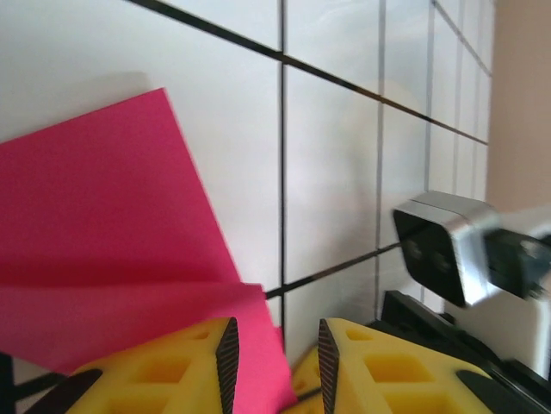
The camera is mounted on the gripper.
am i right that the surface at (125, 217) is further from camera than the surface at (340, 14)
Return JSON. -> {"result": false}
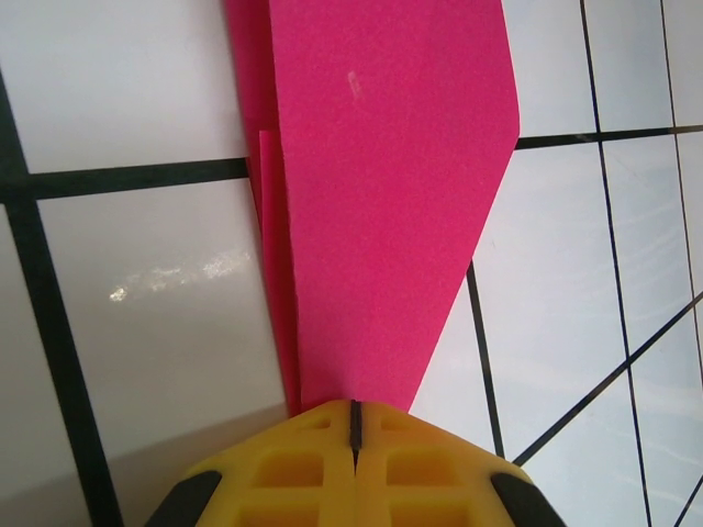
am i right that the surface at (538, 101) is further from camera than the surface at (40, 217)
Return JSON. -> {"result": true}
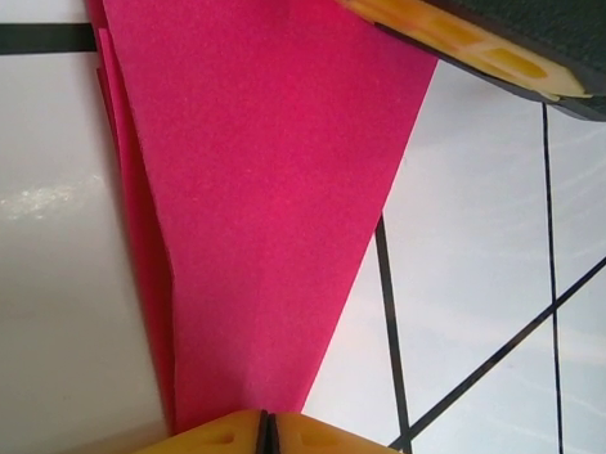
am i right that the surface at (583, 256) is further from camera than the surface at (278, 214)
Return JSON. -> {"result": true}
